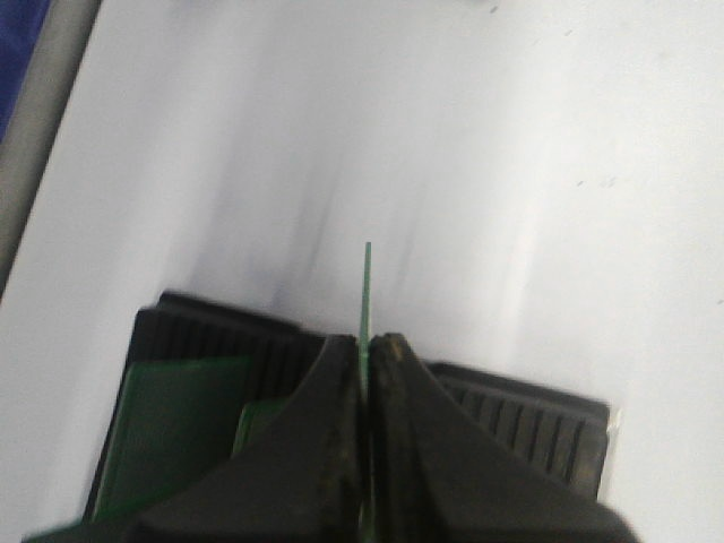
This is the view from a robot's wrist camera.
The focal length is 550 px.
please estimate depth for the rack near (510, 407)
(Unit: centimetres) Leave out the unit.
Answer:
28
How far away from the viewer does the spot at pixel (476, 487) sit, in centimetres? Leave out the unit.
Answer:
6
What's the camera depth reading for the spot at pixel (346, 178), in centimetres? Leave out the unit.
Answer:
35
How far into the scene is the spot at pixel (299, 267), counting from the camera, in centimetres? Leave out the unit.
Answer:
34
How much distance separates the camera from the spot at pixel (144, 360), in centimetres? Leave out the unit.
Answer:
31
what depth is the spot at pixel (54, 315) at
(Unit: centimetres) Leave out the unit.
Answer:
36
